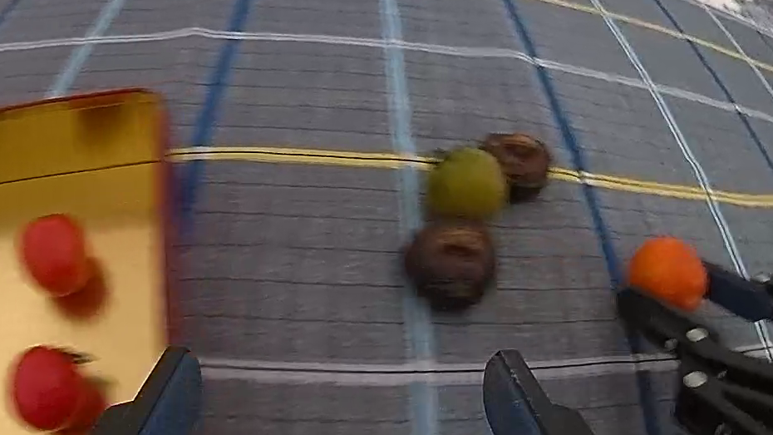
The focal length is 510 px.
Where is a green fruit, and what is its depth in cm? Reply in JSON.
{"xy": [469, 185], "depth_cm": 20.8}
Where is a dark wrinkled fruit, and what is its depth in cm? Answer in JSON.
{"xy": [450, 256], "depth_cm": 18.9}
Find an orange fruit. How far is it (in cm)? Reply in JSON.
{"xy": [667, 268], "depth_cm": 18.4}
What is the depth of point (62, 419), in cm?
14.9
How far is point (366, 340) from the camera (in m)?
0.197
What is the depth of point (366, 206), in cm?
23.6
